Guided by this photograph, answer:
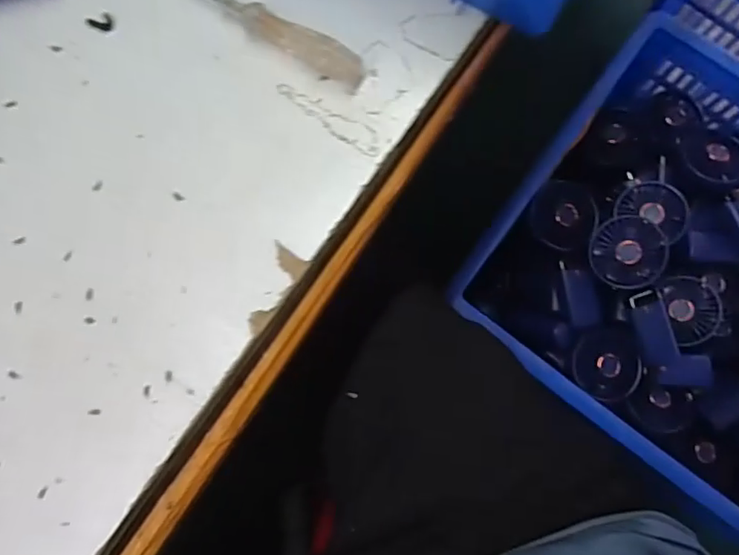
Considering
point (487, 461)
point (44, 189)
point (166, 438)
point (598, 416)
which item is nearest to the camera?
point (166, 438)

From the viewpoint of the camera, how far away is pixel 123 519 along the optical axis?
11.83 inches

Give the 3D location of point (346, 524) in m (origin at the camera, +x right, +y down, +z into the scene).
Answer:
(-0.018, 0.196, 0.439)

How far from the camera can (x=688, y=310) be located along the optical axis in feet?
2.20

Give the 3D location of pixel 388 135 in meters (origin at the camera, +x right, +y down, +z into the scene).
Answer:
(0.012, -0.081, 0.319)

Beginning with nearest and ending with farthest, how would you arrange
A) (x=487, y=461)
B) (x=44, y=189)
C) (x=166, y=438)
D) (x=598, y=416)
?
(x=166, y=438), (x=44, y=189), (x=487, y=461), (x=598, y=416)

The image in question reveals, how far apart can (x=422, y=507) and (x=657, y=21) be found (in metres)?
0.66

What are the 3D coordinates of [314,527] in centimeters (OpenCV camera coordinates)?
(-4.3, 19.8, 44.0)

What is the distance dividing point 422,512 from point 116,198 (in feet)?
1.03

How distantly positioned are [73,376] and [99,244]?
7.3 centimetres

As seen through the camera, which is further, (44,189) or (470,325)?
(470,325)

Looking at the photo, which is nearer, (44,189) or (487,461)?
(44,189)

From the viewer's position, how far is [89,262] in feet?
1.05

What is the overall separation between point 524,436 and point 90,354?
1.053ft

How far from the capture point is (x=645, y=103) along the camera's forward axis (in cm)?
75.7

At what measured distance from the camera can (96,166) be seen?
13.00 inches

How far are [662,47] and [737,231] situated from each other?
26.4cm

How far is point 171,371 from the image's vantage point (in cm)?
30.9

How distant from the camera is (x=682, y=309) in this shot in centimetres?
67.4

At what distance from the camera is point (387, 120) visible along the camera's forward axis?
32.2 cm

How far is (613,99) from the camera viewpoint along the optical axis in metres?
0.76

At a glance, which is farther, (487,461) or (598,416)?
(598,416)

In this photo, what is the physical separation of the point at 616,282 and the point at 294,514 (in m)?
0.47
